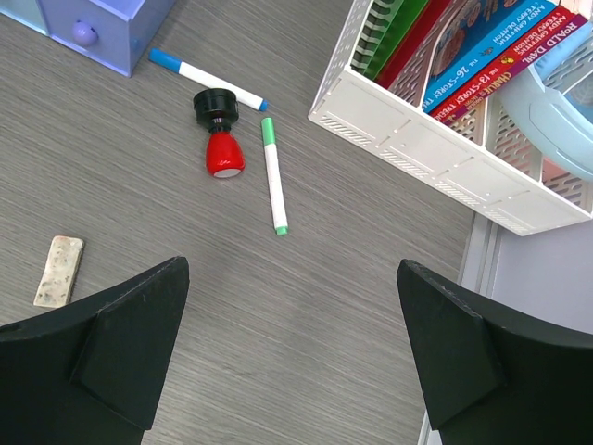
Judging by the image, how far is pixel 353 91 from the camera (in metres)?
0.344

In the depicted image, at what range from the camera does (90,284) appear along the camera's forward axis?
28.8 centimetres

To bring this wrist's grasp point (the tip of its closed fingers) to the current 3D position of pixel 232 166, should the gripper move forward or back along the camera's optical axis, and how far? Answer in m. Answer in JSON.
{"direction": "forward", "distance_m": 0.178}

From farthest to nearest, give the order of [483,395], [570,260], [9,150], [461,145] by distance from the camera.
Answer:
[570,260] → [461,145] → [9,150] → [483,395]

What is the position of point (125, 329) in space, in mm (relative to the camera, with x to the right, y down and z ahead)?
(-46, 29, 96)

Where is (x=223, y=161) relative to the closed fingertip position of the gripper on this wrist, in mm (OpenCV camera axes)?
(-63, -72, 175)

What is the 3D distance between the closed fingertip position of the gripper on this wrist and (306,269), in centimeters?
21.0

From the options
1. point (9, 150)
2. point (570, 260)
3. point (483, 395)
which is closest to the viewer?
point (483, 395)

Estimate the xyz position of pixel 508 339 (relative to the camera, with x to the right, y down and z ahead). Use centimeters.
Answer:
(4.2, 2.4, 7.2)

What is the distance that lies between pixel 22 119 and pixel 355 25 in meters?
0.328

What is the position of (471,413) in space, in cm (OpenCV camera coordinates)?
(4.2, 4.6, 8.7)

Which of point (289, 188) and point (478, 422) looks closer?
point (478, 422)

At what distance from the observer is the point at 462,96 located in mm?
359

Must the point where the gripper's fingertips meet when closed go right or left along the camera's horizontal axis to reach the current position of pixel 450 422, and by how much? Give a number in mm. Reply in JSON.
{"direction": "right", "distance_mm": 45}

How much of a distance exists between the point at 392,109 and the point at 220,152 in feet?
0.551

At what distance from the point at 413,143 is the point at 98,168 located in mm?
305

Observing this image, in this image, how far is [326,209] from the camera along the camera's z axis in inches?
15.07

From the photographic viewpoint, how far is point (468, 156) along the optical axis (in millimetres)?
372

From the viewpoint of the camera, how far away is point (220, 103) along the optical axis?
1.079ft

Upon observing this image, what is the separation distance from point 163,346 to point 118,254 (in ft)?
0.676

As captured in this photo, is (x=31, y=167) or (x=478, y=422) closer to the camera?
(x=478, y=422)

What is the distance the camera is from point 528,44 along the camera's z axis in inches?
11.66

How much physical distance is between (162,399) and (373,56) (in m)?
0.347

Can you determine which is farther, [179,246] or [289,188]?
[289,188]

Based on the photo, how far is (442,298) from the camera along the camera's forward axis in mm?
103

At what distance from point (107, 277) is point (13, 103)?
6.59 inches

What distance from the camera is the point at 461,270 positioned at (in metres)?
0.430
